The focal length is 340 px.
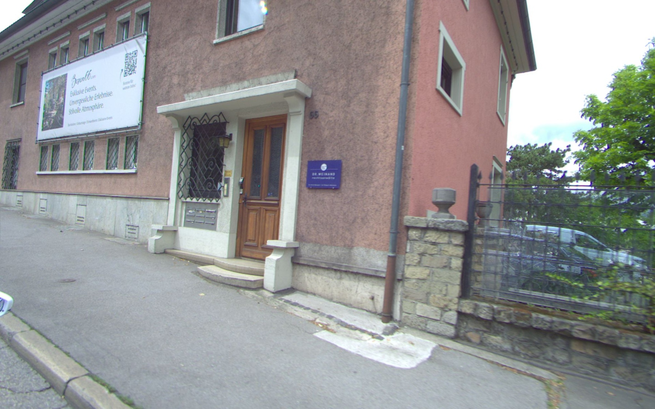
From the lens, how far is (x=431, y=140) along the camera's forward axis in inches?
192

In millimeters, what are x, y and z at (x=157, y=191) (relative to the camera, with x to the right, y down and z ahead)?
(-3765, -468, 7377)

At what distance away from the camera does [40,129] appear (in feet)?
35.3

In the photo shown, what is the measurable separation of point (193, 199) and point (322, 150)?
3312 millimetres

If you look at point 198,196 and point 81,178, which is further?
point 81,178

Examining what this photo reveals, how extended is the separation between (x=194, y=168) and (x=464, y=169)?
5.40 m

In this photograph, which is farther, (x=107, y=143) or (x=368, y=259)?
(x=107, y=143)

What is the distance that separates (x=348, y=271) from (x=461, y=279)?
4.90 ft

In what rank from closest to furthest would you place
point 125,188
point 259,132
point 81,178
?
point 259,132
point 125,188
point 81,178

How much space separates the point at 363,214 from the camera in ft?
15.5

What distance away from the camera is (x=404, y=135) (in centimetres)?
426

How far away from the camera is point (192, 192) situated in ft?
22.6

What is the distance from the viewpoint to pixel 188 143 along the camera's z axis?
693cm

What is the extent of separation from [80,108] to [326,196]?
27.8 feet

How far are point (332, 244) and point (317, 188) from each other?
2.79 ft

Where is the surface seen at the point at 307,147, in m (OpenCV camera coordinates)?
(-0.33, -1.00, 5.28)

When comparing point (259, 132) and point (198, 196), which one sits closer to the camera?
point (259, 132)

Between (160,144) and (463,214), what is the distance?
6.53m

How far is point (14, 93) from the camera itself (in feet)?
40.6

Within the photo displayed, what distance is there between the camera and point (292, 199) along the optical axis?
5308 millimetres

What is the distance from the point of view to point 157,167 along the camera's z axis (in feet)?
24.3

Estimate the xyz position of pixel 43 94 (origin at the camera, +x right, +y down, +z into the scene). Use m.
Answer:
(-9.08, -3.66, 10.72)

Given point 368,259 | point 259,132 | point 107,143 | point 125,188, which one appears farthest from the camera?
point 107,143
